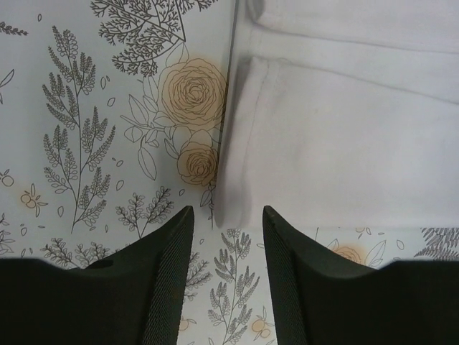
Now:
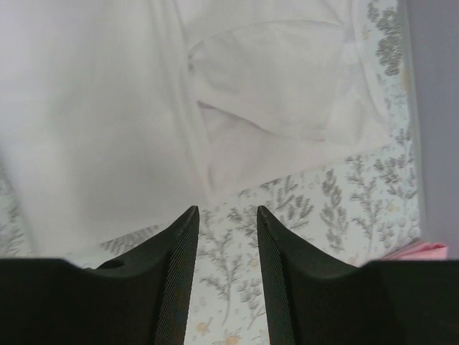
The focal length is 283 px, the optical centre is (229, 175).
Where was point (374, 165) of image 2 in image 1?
out of view
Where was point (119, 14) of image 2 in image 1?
out of view
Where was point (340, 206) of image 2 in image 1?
out of view
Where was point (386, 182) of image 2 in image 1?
out of view
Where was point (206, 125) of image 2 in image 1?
out of view
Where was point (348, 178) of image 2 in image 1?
out of view
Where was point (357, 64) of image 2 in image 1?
out of view
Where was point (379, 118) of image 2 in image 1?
out of view
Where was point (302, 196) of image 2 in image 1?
out of view
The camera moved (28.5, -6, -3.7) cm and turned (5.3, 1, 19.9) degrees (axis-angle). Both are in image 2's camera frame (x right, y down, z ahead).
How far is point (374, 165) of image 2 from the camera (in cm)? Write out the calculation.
Match in image 1: out of view, so can't triangulate
Depth: about 35.9 cm
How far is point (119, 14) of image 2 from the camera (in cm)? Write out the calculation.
Match in image 1: out of view, so can't triangulate
Depth: about 25.3 cm
